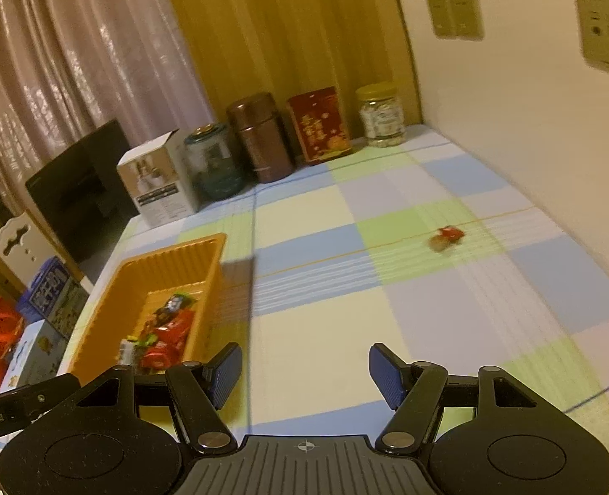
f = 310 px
Say the depth of pixel (327, 369).
(1) 582 mm
(2) 303 mm
(3) 157 mm
Answer:
2
At what distance from the camera does pixel (279, 262) appear?
(1) 464 mm
(2) 163 mm
(3) 275 mm
Answer:
1
Depth ordering question: pixel (333, 226) in front of pixel (54, 241) relative to the camera?
(1) Yes
(2) No
Answer:
1
camera distance: pixel (145, 233) less than pixel (140, 323)?
(1) Yes
(2) No
Answer:
2
Compute the depth of pixel (229, 268) in camera coordinates.
(1) 252 mm
(2) 959 mm
(3) 492 mm
(4) 1870 mm
Answer:
3
